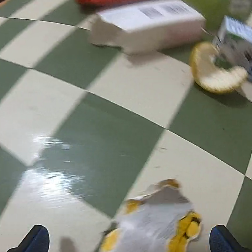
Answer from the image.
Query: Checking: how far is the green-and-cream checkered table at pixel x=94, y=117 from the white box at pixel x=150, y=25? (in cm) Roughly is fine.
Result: 10
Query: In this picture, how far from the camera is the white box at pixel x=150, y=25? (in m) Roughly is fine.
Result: 0.18
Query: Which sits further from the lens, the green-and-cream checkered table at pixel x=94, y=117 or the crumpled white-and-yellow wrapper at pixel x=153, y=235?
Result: green-and-cream checkered table
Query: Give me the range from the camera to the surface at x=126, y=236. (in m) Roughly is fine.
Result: 0.11
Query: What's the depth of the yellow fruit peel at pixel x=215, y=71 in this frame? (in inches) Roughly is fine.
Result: 7
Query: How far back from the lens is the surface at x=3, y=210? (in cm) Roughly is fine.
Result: 13
